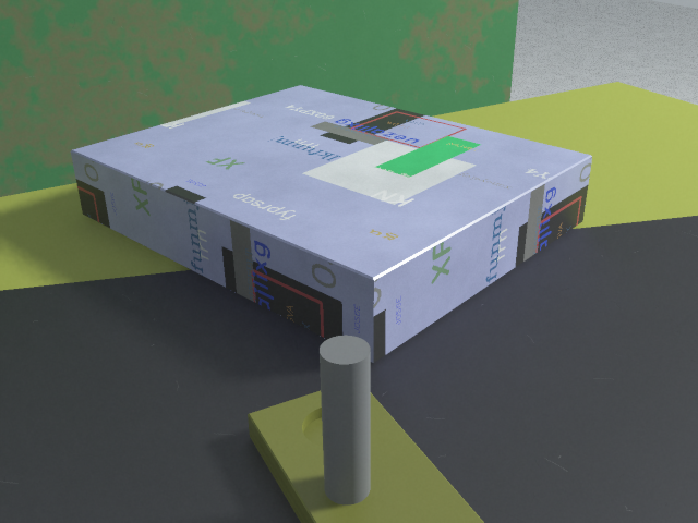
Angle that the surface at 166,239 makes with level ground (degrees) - 90 degrees
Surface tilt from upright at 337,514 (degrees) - 90 degrees
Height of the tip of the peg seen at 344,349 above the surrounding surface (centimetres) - 5.4 cm
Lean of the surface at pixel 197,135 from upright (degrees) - 90 degrees
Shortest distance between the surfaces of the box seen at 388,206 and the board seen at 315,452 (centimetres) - 2.5 cm
